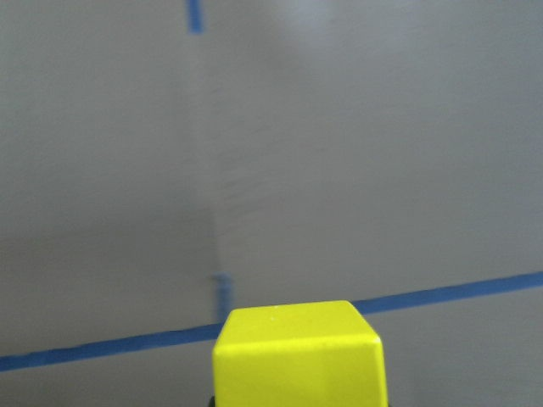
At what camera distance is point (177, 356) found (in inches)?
10.15

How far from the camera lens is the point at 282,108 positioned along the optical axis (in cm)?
27.2

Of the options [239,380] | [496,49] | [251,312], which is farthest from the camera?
[496,49]

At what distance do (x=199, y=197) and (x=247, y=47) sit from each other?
11.0 cm

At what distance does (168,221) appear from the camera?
266 millimetres

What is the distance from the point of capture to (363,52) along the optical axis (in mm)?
276

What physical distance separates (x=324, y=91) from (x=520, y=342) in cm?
21.2

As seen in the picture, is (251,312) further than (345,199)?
No

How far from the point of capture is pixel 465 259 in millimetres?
264

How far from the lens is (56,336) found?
10.20 inches

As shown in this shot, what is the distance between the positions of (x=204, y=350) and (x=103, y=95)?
18.7 cm

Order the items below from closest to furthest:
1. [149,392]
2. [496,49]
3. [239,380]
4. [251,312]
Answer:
[239,380]
[251,312]
[149,392]
[496,49]

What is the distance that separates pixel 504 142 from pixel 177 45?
0.236 metres

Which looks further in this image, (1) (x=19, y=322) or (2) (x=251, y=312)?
(1) (x=19, y=322)

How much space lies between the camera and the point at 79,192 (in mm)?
268

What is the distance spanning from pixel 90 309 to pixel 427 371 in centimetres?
22.5

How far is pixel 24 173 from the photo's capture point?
0.882ft

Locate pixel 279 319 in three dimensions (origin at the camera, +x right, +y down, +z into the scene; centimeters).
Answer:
(0.3, 3.9, 13.6)

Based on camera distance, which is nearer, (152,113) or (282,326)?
(282,326)

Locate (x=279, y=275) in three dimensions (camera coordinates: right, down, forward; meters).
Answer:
(0.005, 0.046, 0.262)

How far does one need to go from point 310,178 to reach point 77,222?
16.0cm

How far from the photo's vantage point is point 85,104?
0.273 meters

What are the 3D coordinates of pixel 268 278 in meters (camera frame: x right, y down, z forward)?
(-0.002, 0.048, 0.262)
